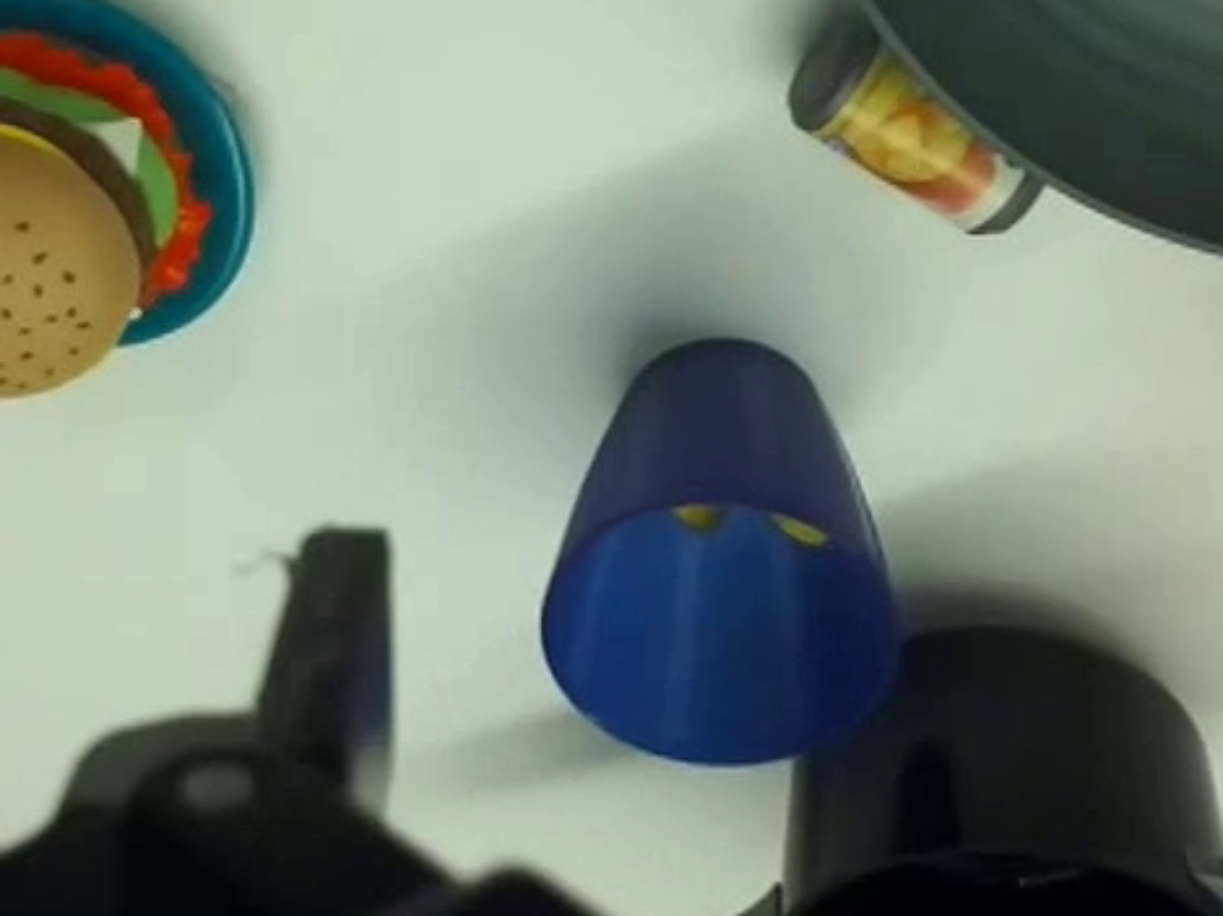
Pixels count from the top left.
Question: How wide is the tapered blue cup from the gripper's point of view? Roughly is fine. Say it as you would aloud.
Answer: Seven centimetres.

